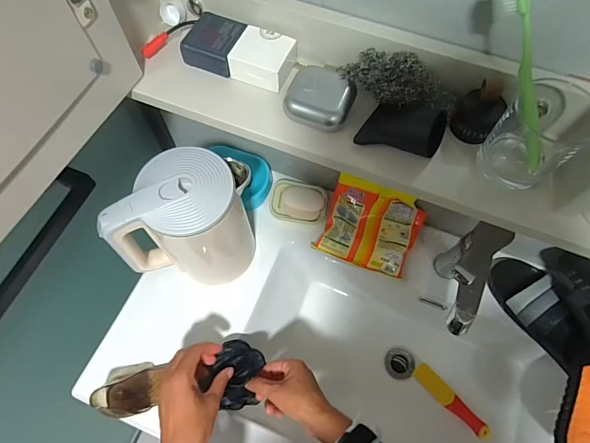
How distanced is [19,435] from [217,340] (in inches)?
25.69

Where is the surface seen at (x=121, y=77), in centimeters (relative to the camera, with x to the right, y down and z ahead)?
(-18.8, -15.6, 40.6)

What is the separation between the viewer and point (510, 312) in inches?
25.20

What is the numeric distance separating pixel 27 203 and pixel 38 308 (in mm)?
712

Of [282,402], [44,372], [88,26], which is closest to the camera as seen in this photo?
[88,26]

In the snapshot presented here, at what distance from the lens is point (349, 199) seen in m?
0.69

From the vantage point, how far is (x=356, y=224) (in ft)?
2.20

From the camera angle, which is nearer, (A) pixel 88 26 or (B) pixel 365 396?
(A) pixel 88 26

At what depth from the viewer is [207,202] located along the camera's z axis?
0.47m

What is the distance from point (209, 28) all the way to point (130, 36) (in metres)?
0.10

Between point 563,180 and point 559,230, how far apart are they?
52 millimetres

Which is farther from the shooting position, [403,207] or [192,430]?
[403,207]

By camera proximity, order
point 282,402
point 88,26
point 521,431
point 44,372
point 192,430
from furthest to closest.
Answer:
point 44,372 → point 521,431 → point 282,402 → point 192,430 → point 88,26

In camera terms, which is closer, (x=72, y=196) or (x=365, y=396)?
(x=72, y=196)

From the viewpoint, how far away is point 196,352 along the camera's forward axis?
1.665 feet

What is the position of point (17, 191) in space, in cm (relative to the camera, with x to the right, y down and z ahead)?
(-25.3, -2.7, 34.1)

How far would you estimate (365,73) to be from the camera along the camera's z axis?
15.29 inches

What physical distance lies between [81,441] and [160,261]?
30.44 inches

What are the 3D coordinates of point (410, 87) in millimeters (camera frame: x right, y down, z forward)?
(117, -135, 377)

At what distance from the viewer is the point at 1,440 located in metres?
0.84

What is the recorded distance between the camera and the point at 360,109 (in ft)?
1.38

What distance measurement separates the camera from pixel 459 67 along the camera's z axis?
388 mm

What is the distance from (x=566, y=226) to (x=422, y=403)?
470 mm
